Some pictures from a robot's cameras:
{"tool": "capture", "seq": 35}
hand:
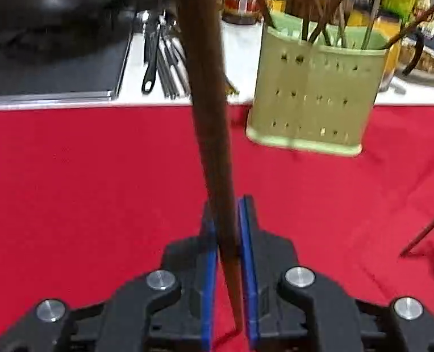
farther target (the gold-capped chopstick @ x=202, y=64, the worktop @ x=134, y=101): the worktop
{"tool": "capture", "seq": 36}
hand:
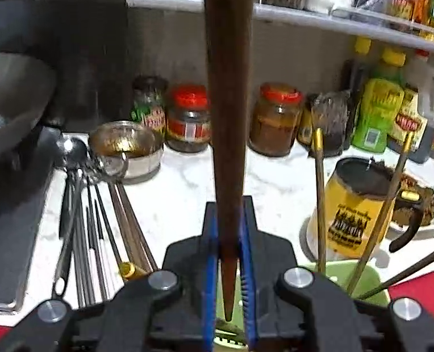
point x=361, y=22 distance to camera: 52.9 centimetres
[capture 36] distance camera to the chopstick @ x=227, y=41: 4.5 centimetres
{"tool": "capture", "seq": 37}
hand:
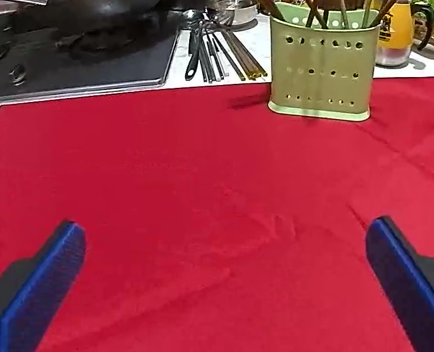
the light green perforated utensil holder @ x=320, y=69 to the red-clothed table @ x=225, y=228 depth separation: 7.8 centimetres
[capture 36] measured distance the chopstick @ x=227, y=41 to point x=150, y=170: 52.7 centimetres
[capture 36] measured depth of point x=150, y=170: 56.1 centimetres
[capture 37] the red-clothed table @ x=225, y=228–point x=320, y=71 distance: 23.0 centimetres
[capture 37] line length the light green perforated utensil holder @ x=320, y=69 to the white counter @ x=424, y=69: 29.6 centimetres
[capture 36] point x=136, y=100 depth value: 59.9 centimetres
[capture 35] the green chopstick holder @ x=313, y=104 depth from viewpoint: 35.9 centimetres
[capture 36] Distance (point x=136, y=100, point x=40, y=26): 22.4 centimetres
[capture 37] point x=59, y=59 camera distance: 67.2 centimetres
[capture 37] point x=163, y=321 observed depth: 26.3 centimetres
